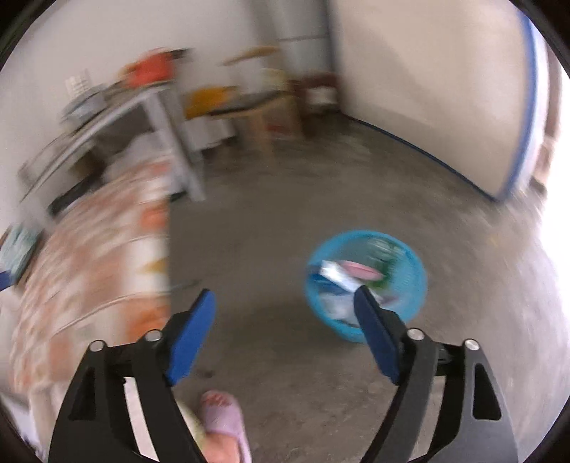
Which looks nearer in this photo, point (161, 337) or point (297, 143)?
point (161, 337)

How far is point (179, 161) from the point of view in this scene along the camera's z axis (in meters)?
1.046

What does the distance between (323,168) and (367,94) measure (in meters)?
0.769

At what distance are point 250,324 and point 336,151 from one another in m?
1.077

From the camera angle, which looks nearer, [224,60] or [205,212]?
[205,212]

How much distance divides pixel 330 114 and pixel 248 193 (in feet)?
3.892

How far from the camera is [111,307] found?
0.173 m

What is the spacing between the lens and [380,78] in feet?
3.481

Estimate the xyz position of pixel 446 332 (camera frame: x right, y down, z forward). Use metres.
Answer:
(0.474, 0.277, 0.460)

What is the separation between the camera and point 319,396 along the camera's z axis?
45.8 centimetres

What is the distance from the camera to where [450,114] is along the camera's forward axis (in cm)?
74.1

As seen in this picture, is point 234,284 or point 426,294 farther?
point 234,284

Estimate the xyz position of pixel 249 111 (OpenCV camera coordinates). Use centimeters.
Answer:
(-16.0, -60.8, 94.3)

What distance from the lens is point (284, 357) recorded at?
557mm

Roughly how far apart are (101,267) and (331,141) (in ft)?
4.710

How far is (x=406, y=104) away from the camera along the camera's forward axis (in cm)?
98.7

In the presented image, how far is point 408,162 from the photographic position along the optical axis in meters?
1.022
